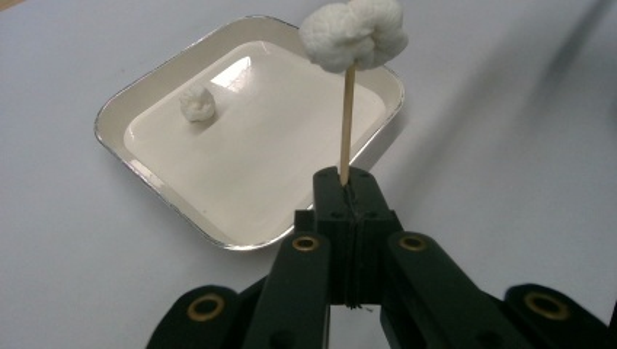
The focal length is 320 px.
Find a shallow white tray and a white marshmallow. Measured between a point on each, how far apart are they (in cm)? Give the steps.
Shallow white tray: at (227, 166), depth ≈ 18.8 cm
White marshmallow: at (198, 105), depth ≈ 19.4 cm
Gap across the image ≈ 4.2 cm
Depth gap = 19.4 - 18.8 = 0.6 cm
Total distance = √(gap across the image² + depth gap²) = √(4.2² + 0.6²) = 4.2 cm
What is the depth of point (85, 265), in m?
0.160
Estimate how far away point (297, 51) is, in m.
0.239
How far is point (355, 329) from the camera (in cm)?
13.9
